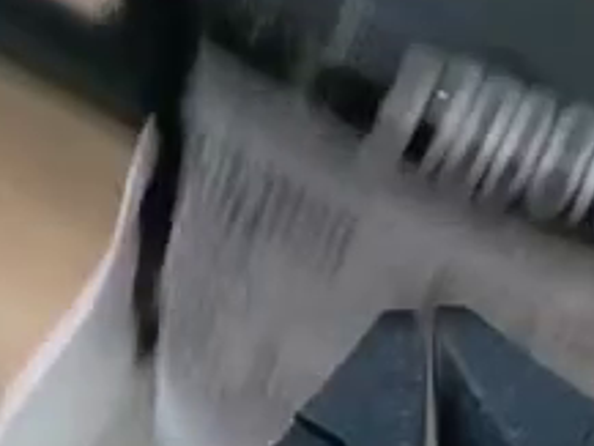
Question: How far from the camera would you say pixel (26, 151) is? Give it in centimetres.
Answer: It's roughly 22.3cm from the lens.

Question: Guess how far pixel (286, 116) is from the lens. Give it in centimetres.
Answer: Around 13.5cm.

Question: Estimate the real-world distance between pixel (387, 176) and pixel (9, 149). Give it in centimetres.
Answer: 12.1cm or so.

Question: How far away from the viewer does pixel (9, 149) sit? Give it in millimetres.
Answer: Close to 223mm.

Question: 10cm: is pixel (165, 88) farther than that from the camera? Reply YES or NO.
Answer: YES

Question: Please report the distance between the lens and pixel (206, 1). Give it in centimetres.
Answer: It's 13.1cm away.

